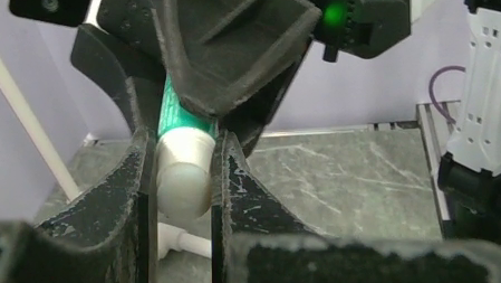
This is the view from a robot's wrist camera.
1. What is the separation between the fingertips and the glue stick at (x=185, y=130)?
From the end effector fingertips to the glue stick at (x=185, y=130) it is 0.5 inches.
